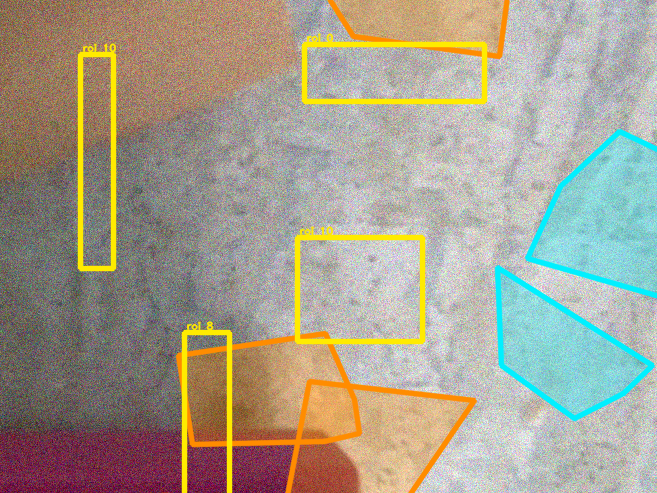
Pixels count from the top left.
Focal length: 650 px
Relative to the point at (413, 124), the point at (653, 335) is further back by 0.031 m.
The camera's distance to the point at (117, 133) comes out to 0.082 m.
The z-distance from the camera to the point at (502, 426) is 0.135 m.
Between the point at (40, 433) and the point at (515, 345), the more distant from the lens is the point at (515, 345).
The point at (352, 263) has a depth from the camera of 0.116 m.
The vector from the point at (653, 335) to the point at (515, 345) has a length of 0.030 m.
